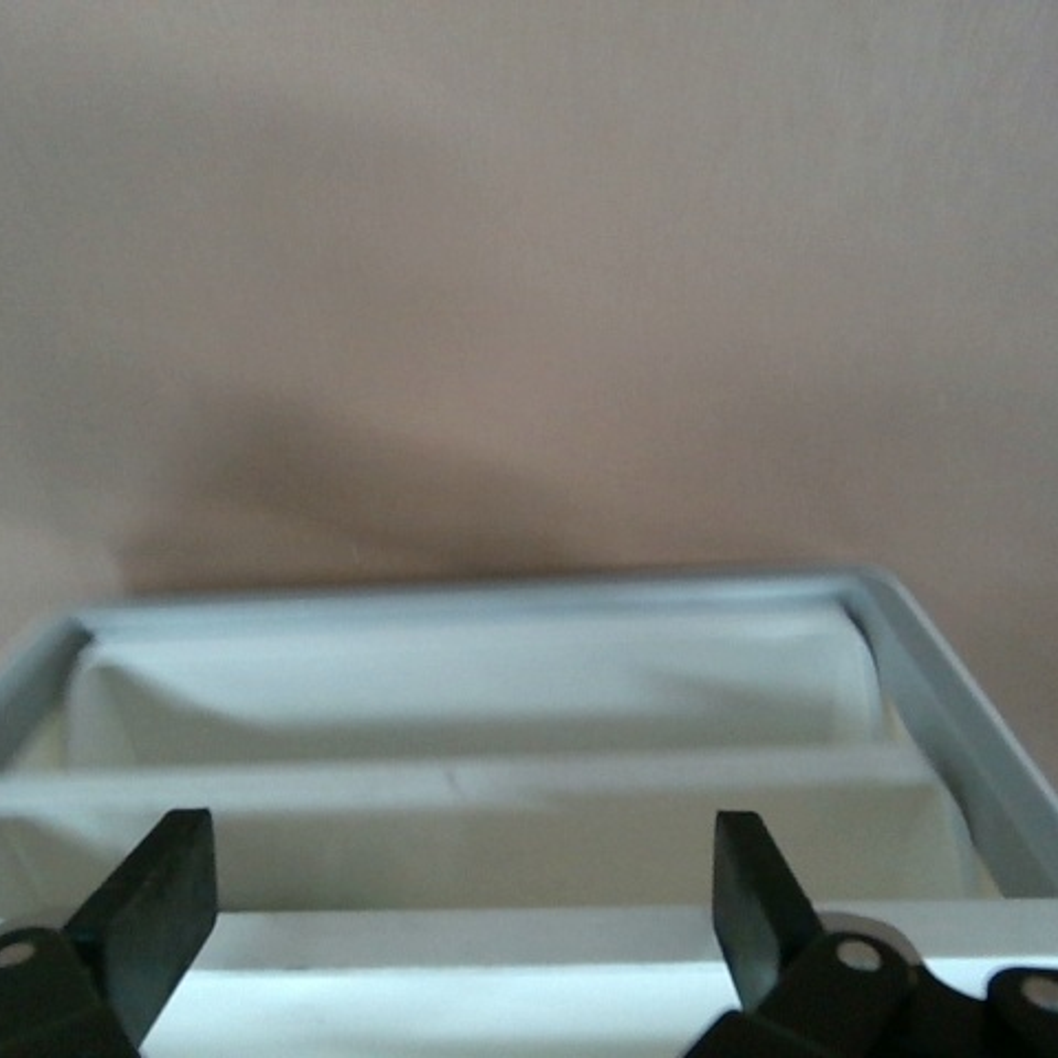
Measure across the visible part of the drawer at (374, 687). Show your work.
Actual span ≈ 25.5 cm
Edge pixels: (69, 698), (873, 671)
Span in the image = √((873 − 69)² + (698 − 671)²) = 804 px
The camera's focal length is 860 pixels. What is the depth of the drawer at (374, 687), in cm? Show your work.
Distance = focal length × actual span / span in the image = 860 × 25.5 / 804 = 27.3 cm
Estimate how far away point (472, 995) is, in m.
0.156
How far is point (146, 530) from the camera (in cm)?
29.4
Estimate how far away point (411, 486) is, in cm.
28.1
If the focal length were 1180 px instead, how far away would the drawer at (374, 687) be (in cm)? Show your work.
Distance = focal length × actual span / span in the image = 1180 × 25.5 / 804 = 37.4 cm
